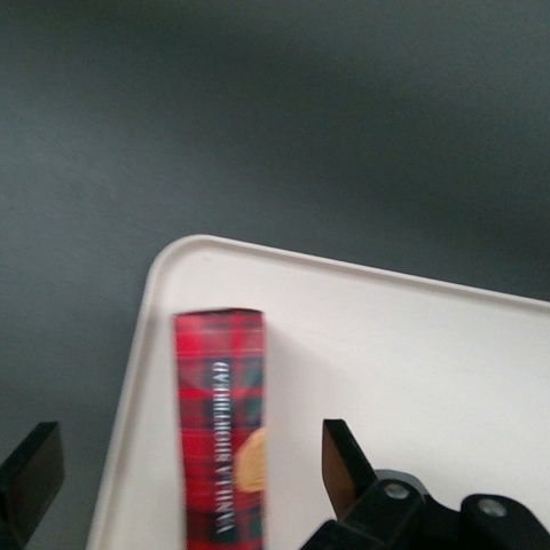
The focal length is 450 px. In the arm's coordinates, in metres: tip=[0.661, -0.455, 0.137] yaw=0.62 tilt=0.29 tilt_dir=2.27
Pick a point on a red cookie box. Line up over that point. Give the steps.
Red cookie box: pixel (220, 431)
Spot straight below the gripper: (195, 410)
Offset right in the picture ≈ 0.011 m
Offset up in the picture ≈ -0.009 m
Picture right, in the arm's axes = (cos(yaw), sin(yaw)) = (cos(0.62), sin(0.62)) = (0.814, 0.581)
Picture up, in the arm's axes = (-sin(yaw), cos(yaw)) = (-0.581, 0.814)
Move = offset right * picture right + offset up * picture up = 0.011 * (0.814, 0.581) + (-0.009) * (-0.581, 0.814) = (0.014, -0.001) m
Goal = tip + move = (0.661, -0.455) + (0.014, -0.001) = (0.675, -0.456) m
Distance to move = sqrt(0.014^2 + (-0.001)^2) = 0.014 m
Already lined up (within 0.02 m)? 0.014 < 0.02, so yes
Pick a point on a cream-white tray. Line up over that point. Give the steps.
Cream-white tray: pixel (425, 378)
Spot straight below the gripper: (195, 410)
Offset right in the picture ≈ 0.141 m
Offset up in the picture ≈ 0.004 m
Picture right, in the arm's axes = (cos(yaw), sin(yaw)) = (cos(0.62), sin(0.62)) = (0.814, 0.581)
Picture up, in the arm's axes = (-sin(yaw), cos(yaw)) = (-0.581, 0.814)
Move = offset right * picture right + offset up * picture up = 0.141 * (0.814, 0.581) + 0.004 * (-0.581, 0.814) = (0.112, 0.085) m
Goal = tip + move = (0.661, -0.455) + (0.112, 0.085) = (0.773, -0.370) m
Distance to move = sqrt(0.112^2 + 0.085^2) = 0.141 m
Already lined up (within 0.02 m)? 0.141 >= 0.02, so no
